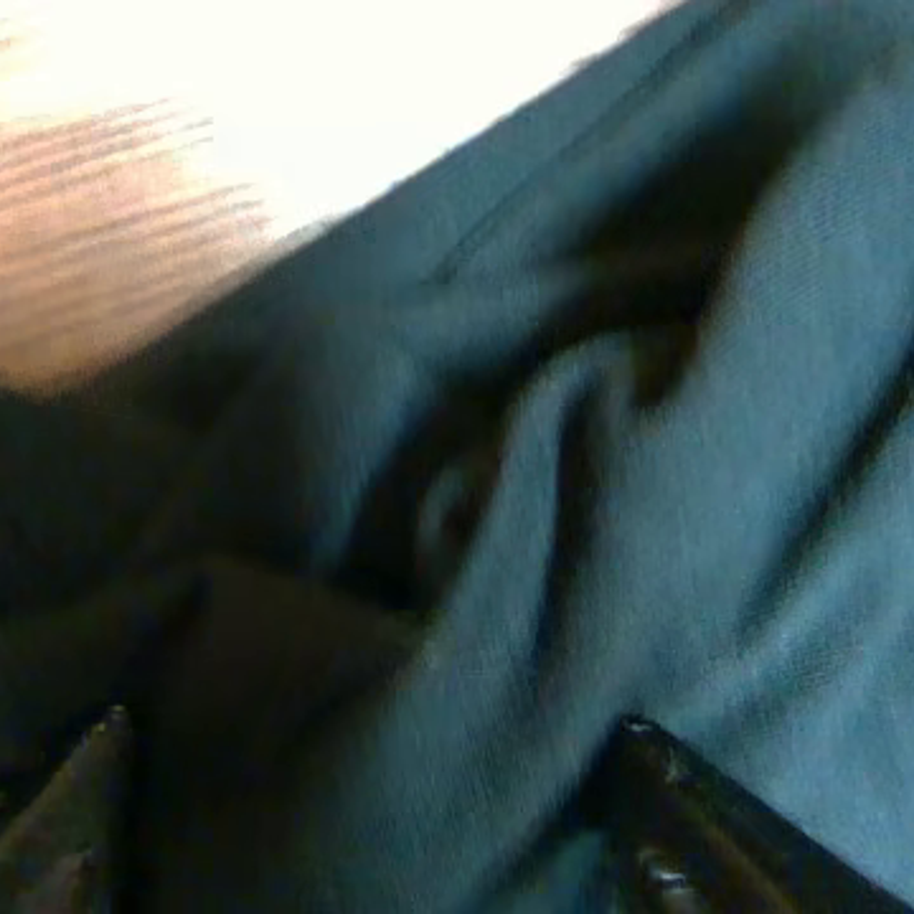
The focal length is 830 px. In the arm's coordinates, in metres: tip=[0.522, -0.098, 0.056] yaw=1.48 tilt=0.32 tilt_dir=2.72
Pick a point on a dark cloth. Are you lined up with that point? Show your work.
Dark cloth: pixel (676, 432)
Spot straight below the gripper: (370, 750)
Gap right in the image ≈ 0.042 m
Gap up in the image ≈ 0.035 m
Image right, in the arm's axes = (cos(yaw), sin(yaw)) = (cos(1.48), sin(1.48)) = (0.091, 0.996)
Image up, in the arm's axes = (-sin(yaw), cos(yaw)) = (-0.996, 0.091)
Move = gap right × image right + gap up × image up = 0.042 × (0.091, 0.996) + 0.035 × (-0.996, 0.091) = (-0.031, 0.045) m
New position = tip + move = (0.522, -0.098) + (-0.031, 0.045) = (0.491, -0.053) m
Distance to move = √((-0.031)² + 0.045²) = 0.055 m
Lined up (within 0.02 m)? 0.055 ≥ 0.02, so no
